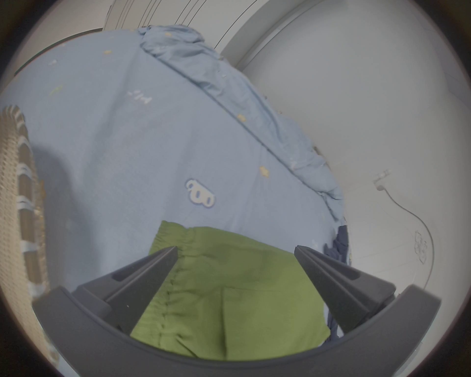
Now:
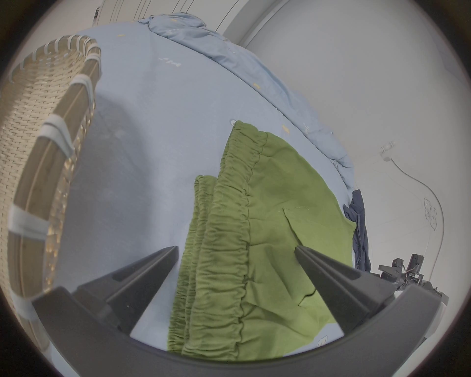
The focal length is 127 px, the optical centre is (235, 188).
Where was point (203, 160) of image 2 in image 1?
[143, 244]
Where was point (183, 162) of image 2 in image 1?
[124, 247]
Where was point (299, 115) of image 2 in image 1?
[287, 150]
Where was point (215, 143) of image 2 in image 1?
[159, 219]
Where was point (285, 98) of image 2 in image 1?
[274, 130]
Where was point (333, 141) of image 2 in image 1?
[324, 175]
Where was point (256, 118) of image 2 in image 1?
[225, 168]
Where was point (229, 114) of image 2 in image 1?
[187, 172]
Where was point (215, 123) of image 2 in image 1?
[166, 190]
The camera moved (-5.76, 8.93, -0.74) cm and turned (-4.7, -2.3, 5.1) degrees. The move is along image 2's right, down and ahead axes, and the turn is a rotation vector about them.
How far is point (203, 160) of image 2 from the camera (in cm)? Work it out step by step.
Same point in image 1: (143, 244)
Lens distortion: too large to triangulate
Depth ≈ 13.0 cm
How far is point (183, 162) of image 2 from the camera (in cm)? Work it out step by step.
Same point in image 1: (124, 247)
Lens distortion: too large to triangulate
Depth ≈ 11.6 cm
